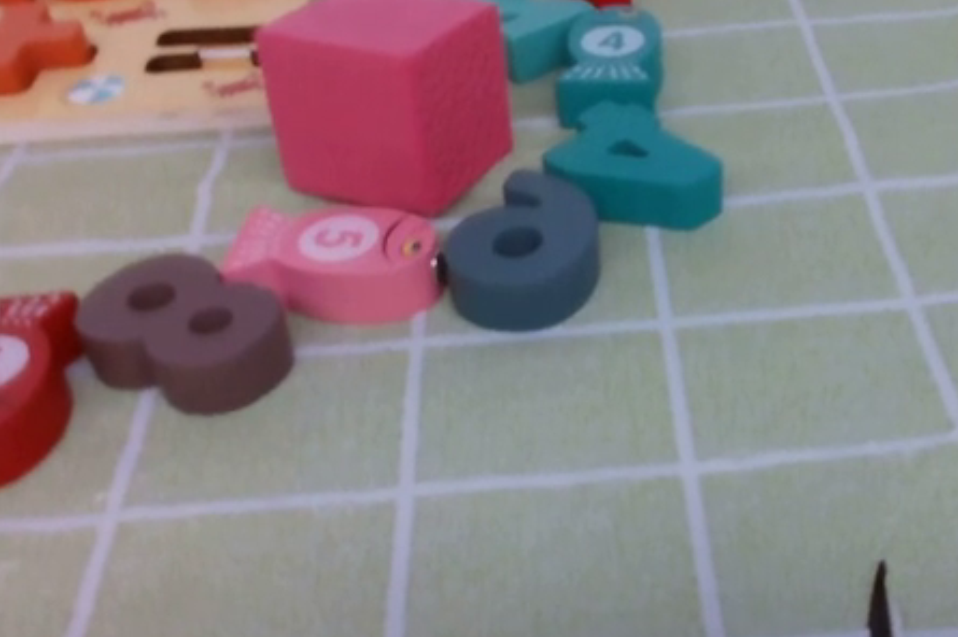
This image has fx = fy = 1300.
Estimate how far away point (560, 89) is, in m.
0.311
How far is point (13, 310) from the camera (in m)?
0.250
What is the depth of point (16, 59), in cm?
32.4
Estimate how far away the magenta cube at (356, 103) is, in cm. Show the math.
Real size: about 5.3 cm
Opposite edges: (270, 111), (509, 91)
Size in pixels = sqrt((509 - 270)^2 + (111 - 91)^2) = 240 px
Depth = focal length * real size / size in pixels = 1300 * 5.3 / 240 = 28.7 cm
